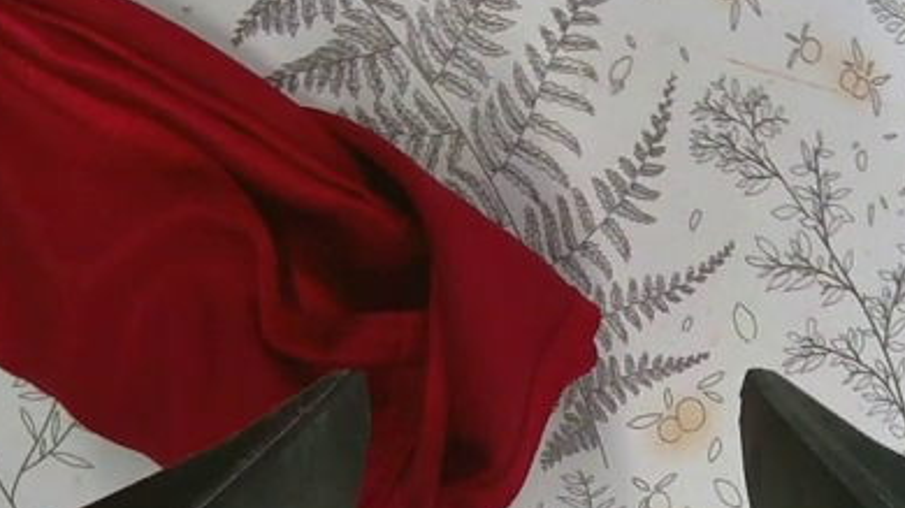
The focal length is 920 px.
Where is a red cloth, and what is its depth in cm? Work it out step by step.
Position in the image: (170, 242)
Opposite edges: (68, 408), (252, 75)
Apparent size = sqrt((252 - 68)^2 + (408 - 75)^2) = 380 px
Actual size: about 8.0 cm
Distance from the camera = focal length * actual size / apparent size = 920 * 8.0 / 380 = 19.4 cm
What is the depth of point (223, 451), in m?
0.105
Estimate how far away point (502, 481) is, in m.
0.193
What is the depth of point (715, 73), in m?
0.218
